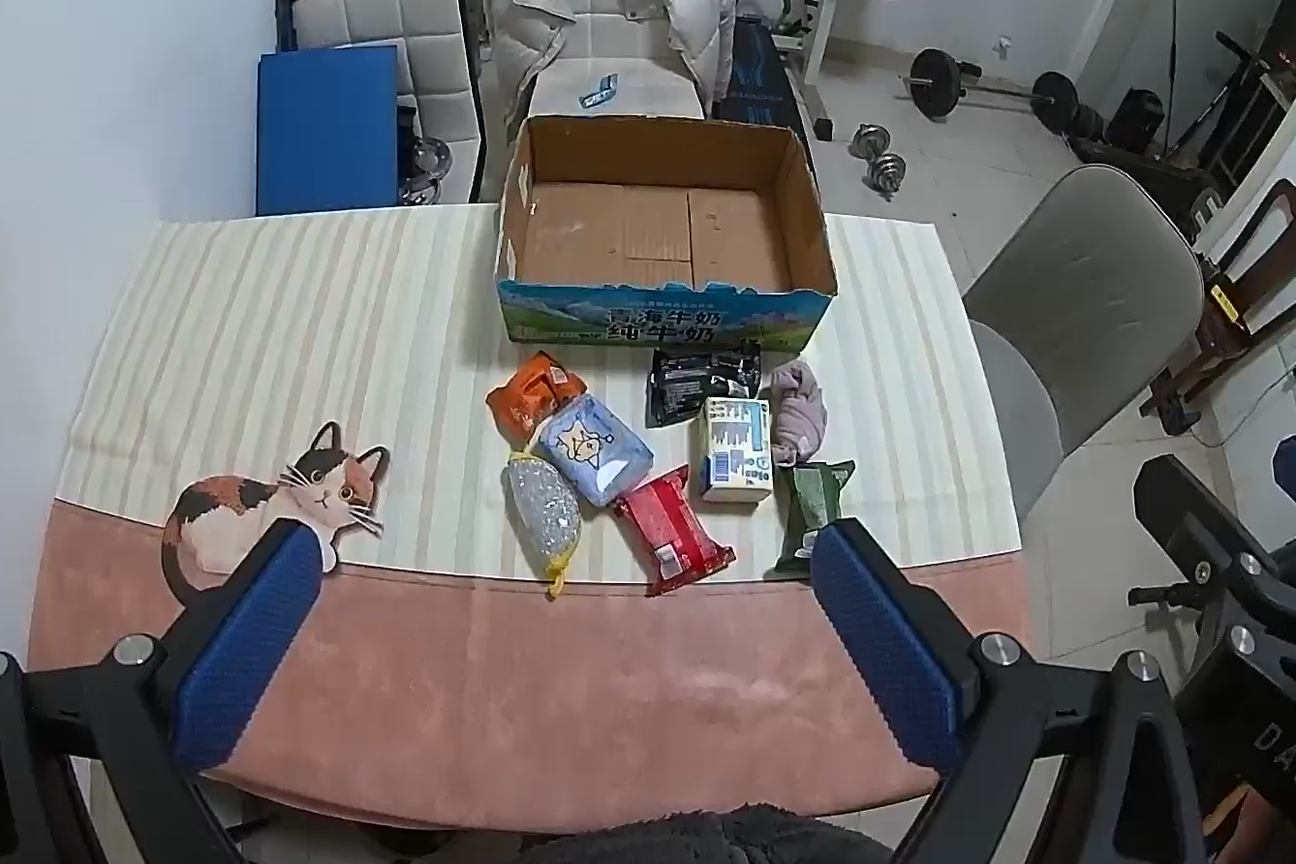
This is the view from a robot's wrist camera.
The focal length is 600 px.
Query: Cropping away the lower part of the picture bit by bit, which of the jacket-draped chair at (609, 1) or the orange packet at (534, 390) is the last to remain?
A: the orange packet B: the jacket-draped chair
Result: B: the jacket-draped chair
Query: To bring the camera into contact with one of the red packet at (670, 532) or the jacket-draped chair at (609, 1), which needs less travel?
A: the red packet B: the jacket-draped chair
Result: A: the red packet
